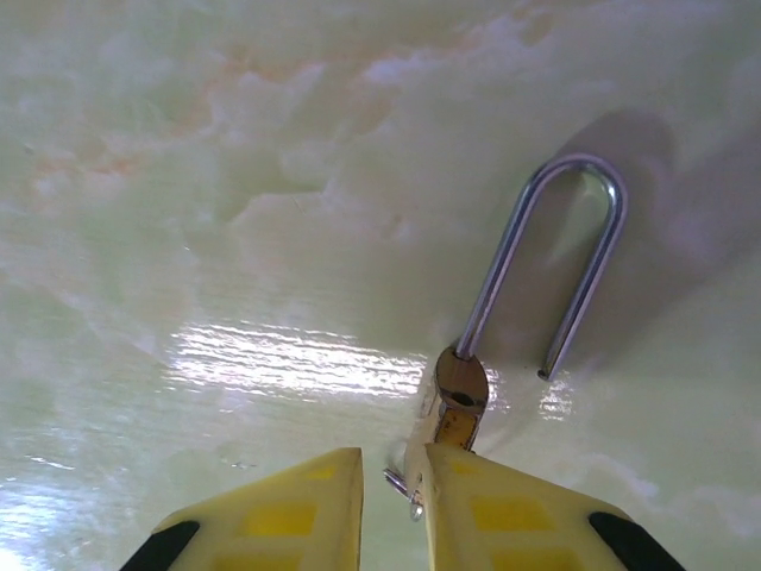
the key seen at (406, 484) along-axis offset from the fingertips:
0.028 metres.
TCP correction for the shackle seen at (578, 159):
0.042 metres right; 0.055 metres up.
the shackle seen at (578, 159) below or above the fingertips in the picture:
Above.
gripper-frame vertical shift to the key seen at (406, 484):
0.036 metres down.
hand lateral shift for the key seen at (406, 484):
0.005 metres right.
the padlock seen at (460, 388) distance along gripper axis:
0.017 metres.
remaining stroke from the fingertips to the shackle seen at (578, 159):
0.036 metres.
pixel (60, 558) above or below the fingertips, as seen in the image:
Below.
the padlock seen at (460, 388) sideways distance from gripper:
0.016 metres right.
